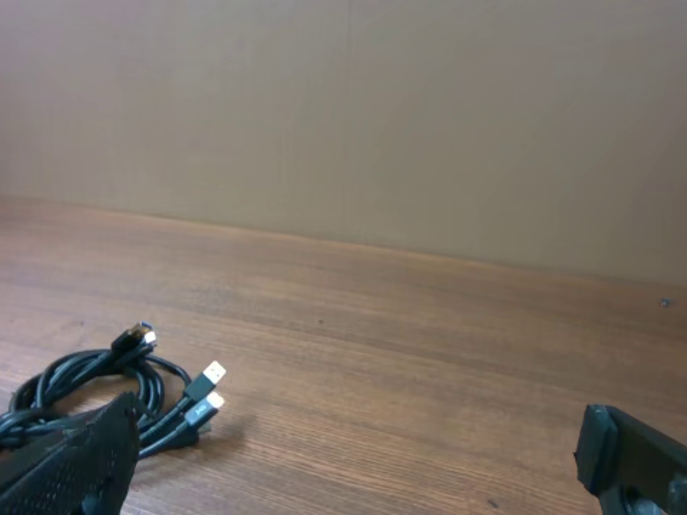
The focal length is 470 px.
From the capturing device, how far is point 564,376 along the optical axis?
396 millimetres

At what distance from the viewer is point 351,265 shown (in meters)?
0.599

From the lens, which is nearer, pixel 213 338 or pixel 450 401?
pixel 450 401

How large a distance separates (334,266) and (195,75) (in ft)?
1.088

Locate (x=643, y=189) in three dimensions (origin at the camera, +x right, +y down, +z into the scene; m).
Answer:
(0.352, -0.080, 0.524)

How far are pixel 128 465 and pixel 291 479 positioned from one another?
236mm

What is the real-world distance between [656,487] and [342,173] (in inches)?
23.09

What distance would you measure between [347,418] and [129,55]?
0.599 m

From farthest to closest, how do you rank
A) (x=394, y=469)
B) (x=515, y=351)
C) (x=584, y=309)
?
(x=584, y=309)
(x=515, y=351)
(x=394, y=469)

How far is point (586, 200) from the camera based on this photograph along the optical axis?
1.801 ft

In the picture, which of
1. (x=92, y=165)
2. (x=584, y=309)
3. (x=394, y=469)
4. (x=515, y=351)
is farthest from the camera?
(x=92, y=165)

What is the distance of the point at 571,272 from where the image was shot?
581mm

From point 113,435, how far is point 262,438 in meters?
0.270

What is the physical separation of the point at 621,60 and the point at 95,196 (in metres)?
0.785

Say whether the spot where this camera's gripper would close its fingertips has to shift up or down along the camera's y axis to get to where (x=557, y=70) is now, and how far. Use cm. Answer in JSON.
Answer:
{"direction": "up", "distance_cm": 24.4}

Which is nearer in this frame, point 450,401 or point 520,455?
point 520,455

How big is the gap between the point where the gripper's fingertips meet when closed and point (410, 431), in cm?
26.9

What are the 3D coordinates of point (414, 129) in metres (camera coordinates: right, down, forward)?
(0.090, -0.162, 0.582)

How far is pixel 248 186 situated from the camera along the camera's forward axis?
2.262 ft

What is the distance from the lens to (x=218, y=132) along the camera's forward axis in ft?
2.202

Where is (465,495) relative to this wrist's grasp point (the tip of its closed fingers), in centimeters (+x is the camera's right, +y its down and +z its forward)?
(7.4, 11.8, 19.8)

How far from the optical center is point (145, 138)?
71.4cm

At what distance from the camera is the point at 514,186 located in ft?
1.869

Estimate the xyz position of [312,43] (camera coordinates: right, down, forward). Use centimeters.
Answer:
(-3.8, -26.8, 58.2)

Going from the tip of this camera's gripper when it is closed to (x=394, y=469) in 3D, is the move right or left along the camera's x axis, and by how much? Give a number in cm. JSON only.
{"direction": "right", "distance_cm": 3.0}

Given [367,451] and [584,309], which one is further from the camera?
[584,309]

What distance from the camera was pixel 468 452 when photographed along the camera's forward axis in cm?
32.4
